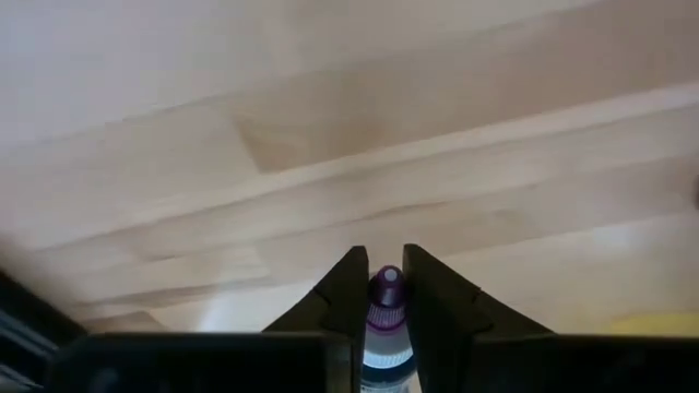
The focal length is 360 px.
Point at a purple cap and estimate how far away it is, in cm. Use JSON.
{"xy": [387, 283], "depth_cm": 9.8}
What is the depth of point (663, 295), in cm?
29.9
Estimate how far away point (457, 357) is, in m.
0.062
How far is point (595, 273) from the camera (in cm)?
27.3
